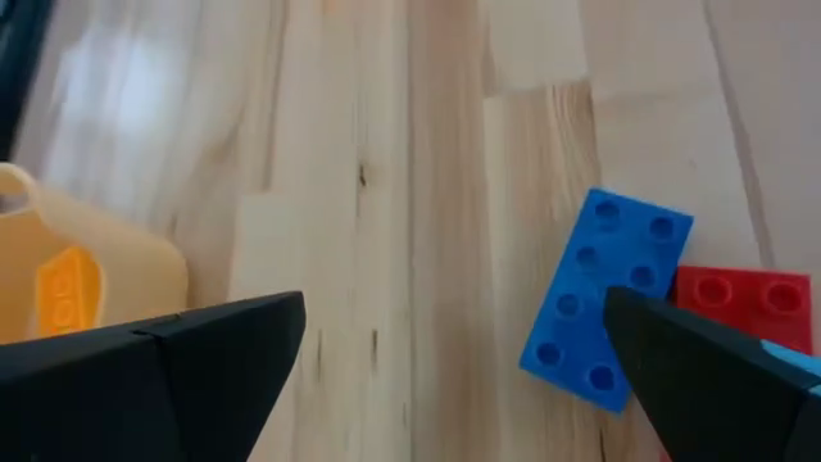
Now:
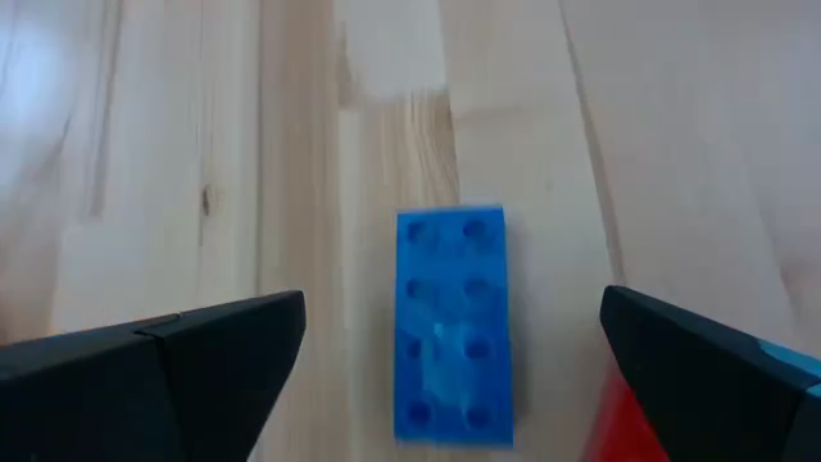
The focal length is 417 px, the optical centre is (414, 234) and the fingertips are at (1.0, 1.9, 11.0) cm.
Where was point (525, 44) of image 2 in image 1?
[665, 37]
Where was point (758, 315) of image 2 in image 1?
out of view
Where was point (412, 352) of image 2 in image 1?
[560, 304]
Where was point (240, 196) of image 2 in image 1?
[393, 174]
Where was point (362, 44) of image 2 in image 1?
[505, 40]
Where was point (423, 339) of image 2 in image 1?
[578, 296]
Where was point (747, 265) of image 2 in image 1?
out of view
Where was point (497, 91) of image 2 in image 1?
[637, 80]
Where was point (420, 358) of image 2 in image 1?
[565, 313]
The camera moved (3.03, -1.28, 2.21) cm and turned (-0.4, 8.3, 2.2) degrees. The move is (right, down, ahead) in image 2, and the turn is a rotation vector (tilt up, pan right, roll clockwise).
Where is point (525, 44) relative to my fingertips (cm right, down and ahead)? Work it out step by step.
In image 1: (665, 37)
Lens distortion: small
Without the rotation = (665, 37) rotated by (0.4, -8.3, -2.2) degrees = (582, 40)
Parallax in x = 582 − 525 = 57 px
Pixels from centre = 582 − 414 = 168 px
Depth = (focal length × move right − pixels from centre × move ahead) ÷ parallax = (417 × 3.03 − 168 × 2.21) ÷ 57 = (1263.51 − 371.28) ÷ 57 = 892.23 ÷ 57 = 15.7 cm
Right of the camera = (x − centre x) × depth ÷ focal length = (525 − 414) × 15.7 ÷ 417 = 4.2 cm
Down from the camera = (y − centre y) × depth ÷ focal length = (44 − 234) × 15.7 ÷ 417 = -7.2 cm
Offset = (right, down, depth) − fingertips = (4.2, -7.2, 15.7) − (1.0, 1.9, 11.0) = (3.2, -9.1, 4.7) cm
Is that point where the fingertips would close? no
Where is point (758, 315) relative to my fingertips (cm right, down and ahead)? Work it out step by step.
In image 1: out of view, so can't triangulate
Estimated depth ≈ 11.3 cm
Right of the camera ≈ 9.5 cm
Down from the camera ≈ 2.2 cm
Offset = (right, down, depth) − fingertips = (9.5, 2.2, 11.3) − (1.0, 1.9, 11.0) = (8.5, 0.3, 0.3) cm
Is that point where the fingertips would close? no
